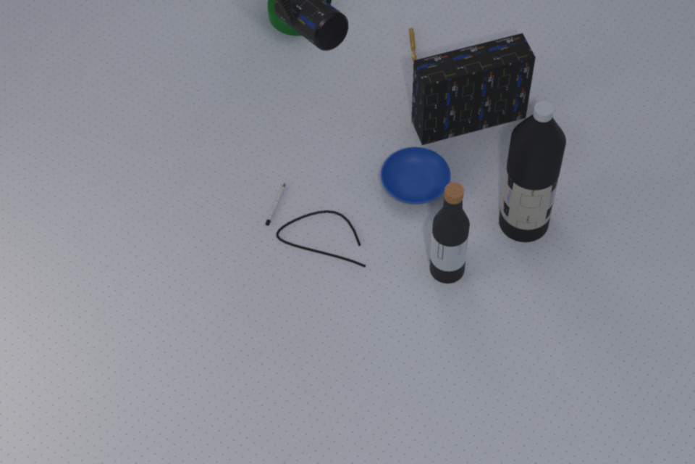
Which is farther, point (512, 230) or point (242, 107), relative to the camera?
point (242, 107)

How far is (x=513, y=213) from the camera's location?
204.3 cm

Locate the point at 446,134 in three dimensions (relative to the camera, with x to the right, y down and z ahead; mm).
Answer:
(181, -179, 2217)

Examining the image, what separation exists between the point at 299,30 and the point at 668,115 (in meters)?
0.758

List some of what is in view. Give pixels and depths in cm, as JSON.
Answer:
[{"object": "can", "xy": [317, 22], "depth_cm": 188.0}, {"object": "bowl", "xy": [415, 175], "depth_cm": 218.0}]

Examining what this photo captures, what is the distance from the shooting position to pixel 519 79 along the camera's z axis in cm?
215.0

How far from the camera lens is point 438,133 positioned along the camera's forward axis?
2206mm

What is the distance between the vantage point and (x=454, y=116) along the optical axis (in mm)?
2180

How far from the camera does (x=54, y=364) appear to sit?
198.7cm

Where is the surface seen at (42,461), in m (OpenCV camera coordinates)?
(-0.478, 0.359, 1.893)

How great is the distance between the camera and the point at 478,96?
2155 millimetres

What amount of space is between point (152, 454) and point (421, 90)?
2.527 feet

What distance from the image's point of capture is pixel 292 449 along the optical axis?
74.60 inches

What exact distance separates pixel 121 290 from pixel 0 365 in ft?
0.762

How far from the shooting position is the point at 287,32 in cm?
237.0

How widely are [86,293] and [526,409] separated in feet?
2.505

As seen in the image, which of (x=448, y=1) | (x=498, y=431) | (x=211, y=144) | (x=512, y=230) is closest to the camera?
(x=498, y=431)

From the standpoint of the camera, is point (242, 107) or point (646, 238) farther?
point (242, 107)
